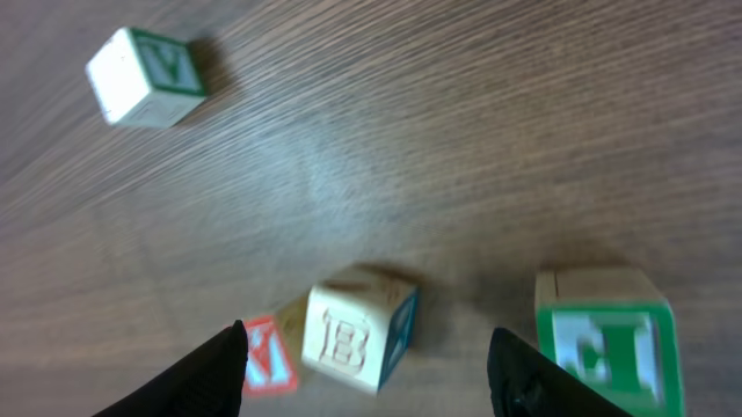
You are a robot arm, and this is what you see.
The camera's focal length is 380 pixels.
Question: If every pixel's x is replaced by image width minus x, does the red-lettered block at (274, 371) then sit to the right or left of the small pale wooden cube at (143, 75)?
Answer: left

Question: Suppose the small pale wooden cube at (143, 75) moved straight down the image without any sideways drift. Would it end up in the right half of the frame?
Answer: no

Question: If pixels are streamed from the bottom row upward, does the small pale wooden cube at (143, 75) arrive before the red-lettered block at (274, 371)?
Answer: no

